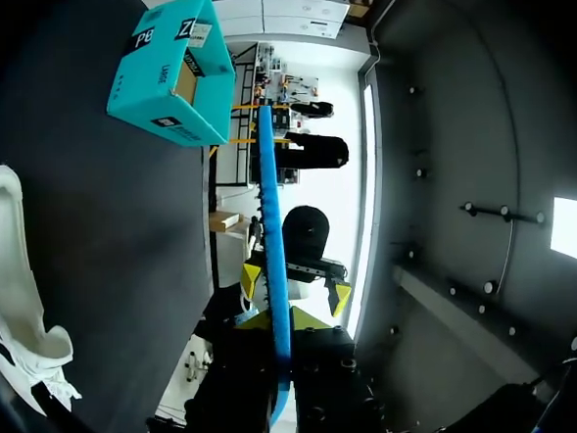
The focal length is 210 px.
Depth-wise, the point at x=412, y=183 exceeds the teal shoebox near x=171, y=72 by 265 centimetres.
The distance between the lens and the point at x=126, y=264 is 33 centimetres.
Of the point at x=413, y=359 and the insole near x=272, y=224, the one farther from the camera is the point at x=413, y=359.
